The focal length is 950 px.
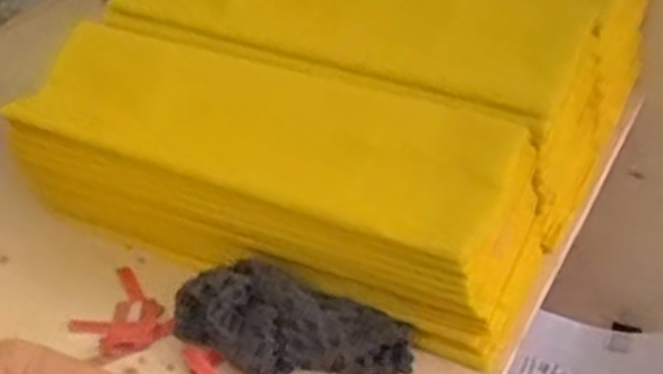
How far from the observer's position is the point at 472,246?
1.915ft

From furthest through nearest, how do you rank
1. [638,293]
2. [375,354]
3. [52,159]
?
1. [638,293]
2. [52,159]
3. [375,354]

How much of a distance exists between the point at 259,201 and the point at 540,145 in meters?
0.20

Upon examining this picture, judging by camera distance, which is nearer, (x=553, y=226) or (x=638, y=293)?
(x=553, y=226)

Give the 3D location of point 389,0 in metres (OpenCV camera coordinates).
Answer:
(0.049, -0.157, 0.797)

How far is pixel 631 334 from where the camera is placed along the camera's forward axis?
3.386ft

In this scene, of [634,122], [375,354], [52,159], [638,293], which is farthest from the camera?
[638,293]

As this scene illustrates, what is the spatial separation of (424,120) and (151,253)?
0.764 ft

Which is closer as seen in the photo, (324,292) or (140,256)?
(324,292)

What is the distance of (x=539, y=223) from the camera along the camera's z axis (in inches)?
28.31

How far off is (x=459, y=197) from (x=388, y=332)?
0.10 meters

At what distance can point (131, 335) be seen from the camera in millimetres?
651

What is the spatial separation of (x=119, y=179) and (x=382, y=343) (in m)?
0.22

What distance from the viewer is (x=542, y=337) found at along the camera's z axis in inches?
40.94

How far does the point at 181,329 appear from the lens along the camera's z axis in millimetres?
636

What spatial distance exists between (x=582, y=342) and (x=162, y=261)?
521mm

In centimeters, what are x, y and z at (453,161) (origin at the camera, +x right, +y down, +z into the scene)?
(8.1, -1.7, 62.9)

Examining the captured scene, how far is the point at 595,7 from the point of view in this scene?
765 mm

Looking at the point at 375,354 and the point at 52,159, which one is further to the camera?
the point at 52,159

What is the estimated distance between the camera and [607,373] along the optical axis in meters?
1.02

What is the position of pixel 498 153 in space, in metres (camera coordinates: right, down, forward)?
(0.111, -0.022, 0.631)

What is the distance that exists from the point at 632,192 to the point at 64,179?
571mm

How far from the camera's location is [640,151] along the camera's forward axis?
945 millimetres
